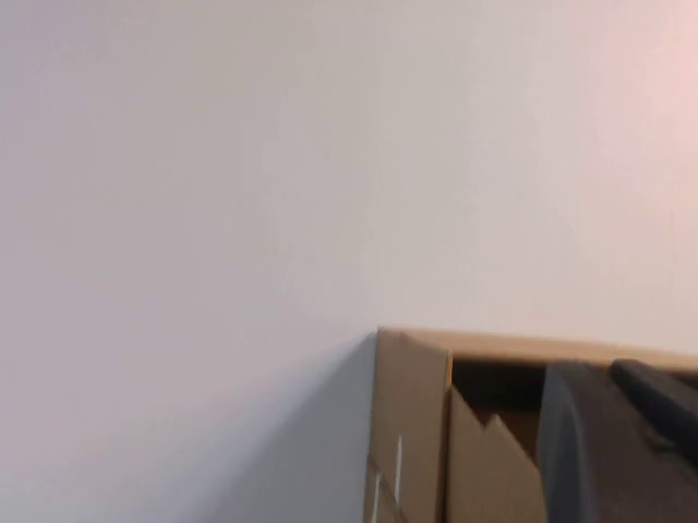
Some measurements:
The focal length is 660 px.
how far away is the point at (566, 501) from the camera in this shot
Approximately 10.1 centimetres.
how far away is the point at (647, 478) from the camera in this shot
Approximately 8.0 centimetres.
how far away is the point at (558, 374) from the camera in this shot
Approximately 11.0 centimetres.
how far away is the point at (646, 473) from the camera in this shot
Approximately 8.1 centimetres.
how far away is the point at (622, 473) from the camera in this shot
Approximately 8.1 centimetres.
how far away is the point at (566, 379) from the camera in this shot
Approximately 10.7 centimetres.
